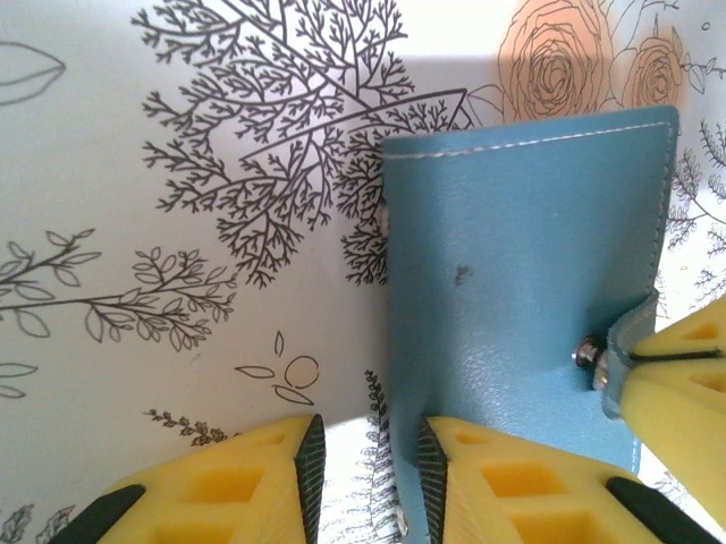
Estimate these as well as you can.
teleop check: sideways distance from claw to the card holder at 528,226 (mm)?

28 right

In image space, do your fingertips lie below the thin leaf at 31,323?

yes

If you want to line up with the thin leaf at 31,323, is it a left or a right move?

left

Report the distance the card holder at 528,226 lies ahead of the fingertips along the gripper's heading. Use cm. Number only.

0.8

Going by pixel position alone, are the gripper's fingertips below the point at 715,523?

no

